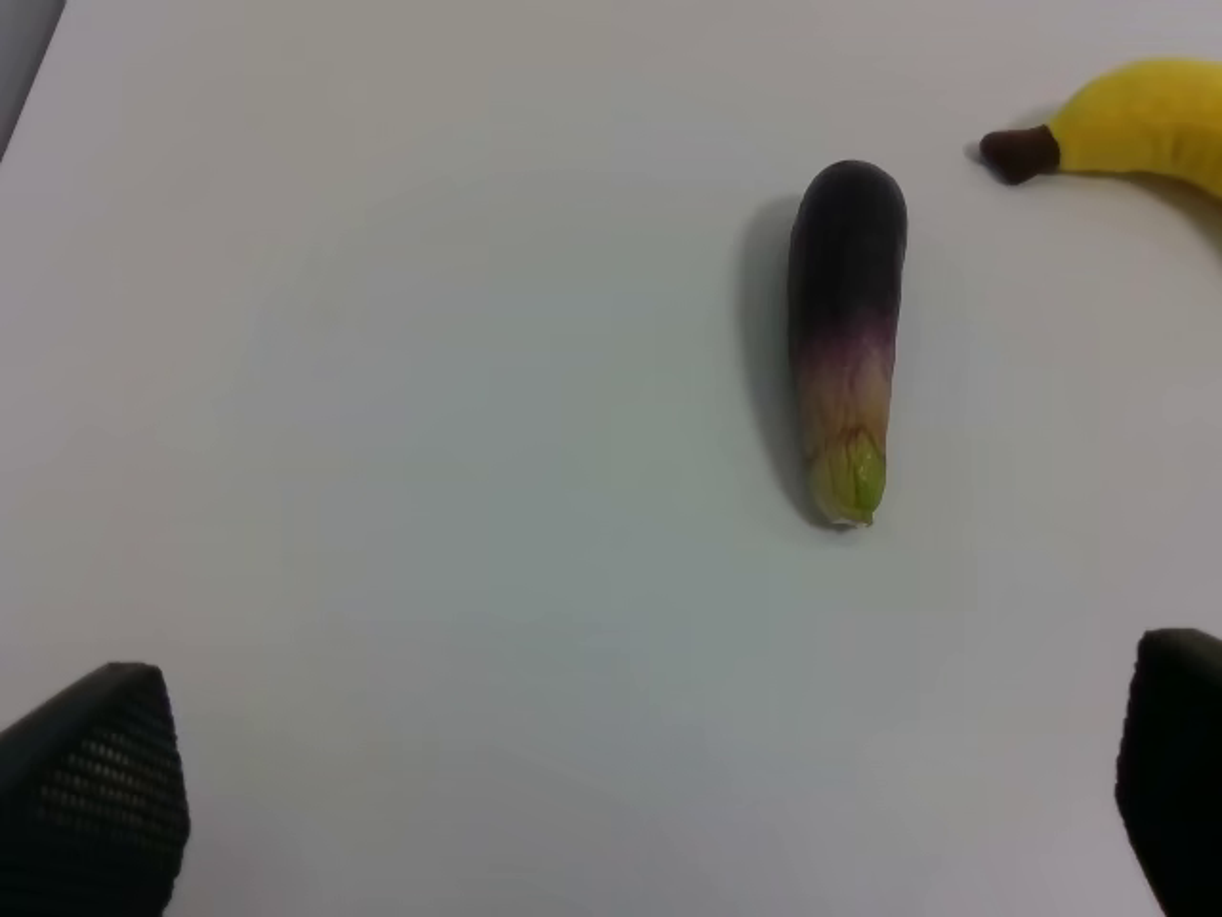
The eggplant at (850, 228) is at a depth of 0.435 metres.
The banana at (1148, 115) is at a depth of 0.481 metres.
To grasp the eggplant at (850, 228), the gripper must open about 0.038 metres.
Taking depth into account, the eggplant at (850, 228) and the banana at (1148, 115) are 0.148 metres apart.
